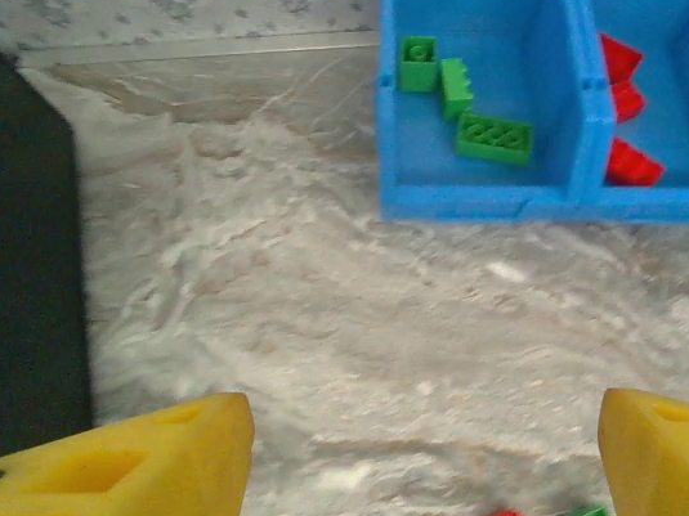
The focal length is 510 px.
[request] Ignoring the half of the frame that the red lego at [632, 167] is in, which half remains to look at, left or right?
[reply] Left
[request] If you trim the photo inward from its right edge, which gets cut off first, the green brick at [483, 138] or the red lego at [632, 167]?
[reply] The red lego
